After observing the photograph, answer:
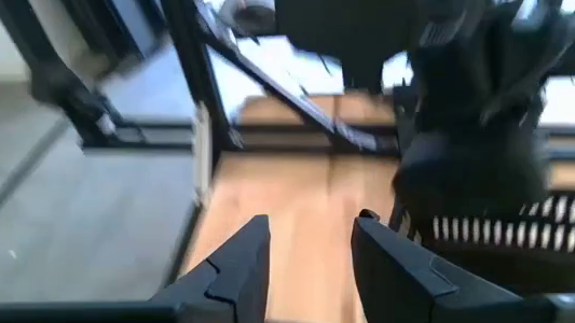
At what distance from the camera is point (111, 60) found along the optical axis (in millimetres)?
2731

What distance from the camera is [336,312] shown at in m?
0.412

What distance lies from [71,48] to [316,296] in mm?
3116

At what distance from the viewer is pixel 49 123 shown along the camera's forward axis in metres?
2.032

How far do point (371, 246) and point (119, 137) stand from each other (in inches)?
26.13

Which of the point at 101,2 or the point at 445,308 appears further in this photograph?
the point at 101,2

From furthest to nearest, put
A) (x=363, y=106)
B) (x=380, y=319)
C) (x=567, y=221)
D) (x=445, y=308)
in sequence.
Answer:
(x=363, y=106) → (x=567, y=221) → (x=380, y=319) → (x=445, y=308)

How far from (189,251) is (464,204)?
15.65 inches

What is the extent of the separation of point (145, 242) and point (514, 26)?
4.771 feet

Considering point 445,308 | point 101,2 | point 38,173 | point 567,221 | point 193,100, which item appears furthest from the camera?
point 101,2

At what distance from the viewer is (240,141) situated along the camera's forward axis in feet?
2.019

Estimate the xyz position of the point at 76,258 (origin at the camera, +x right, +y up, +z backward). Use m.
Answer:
(-0.846, -0.391, -1.363)

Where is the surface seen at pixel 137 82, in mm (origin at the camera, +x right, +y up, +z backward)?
(-1048, 554, -2427)

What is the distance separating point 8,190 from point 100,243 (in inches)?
27.23

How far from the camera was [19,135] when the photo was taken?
1.971 meters

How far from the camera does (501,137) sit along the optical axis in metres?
0.177

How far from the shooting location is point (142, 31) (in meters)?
2.651

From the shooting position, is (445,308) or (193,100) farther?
(193,100)

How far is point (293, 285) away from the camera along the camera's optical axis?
440 millimetres

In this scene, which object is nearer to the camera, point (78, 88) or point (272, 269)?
point (272, 269)

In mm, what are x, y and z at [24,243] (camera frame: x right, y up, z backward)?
(-1114, -349, -1434)

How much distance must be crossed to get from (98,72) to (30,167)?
44.24 inches

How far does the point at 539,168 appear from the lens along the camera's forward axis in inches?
6.43
